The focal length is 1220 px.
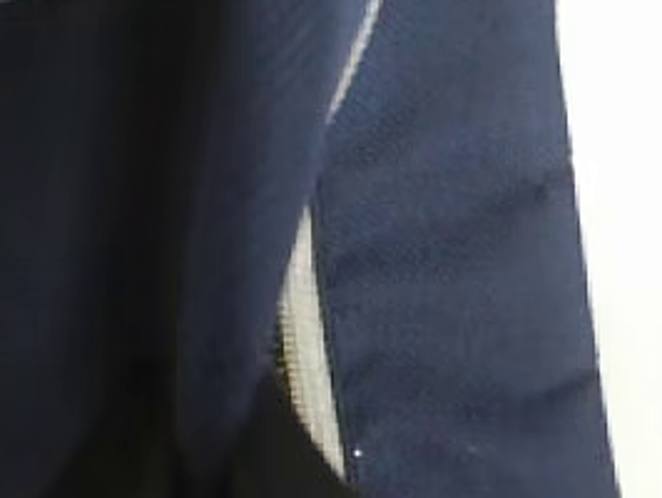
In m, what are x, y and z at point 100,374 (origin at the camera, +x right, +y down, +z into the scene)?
(-0.022, 0.012, 0.119)

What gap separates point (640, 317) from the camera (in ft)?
1.877

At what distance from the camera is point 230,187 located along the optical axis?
0.326ft

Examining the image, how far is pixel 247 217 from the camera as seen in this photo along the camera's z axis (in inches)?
3.93

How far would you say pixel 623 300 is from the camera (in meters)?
0.564

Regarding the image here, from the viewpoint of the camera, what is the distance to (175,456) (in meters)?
0.098

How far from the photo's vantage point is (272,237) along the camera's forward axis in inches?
3.98

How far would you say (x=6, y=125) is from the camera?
0.377 feet

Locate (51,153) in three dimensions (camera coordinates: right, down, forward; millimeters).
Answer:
(-27, -9, 116)

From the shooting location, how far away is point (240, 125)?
0.099 metres

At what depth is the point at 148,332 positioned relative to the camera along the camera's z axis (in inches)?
4.58

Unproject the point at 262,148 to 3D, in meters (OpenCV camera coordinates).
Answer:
(-0.005, -0.008, 0.099)
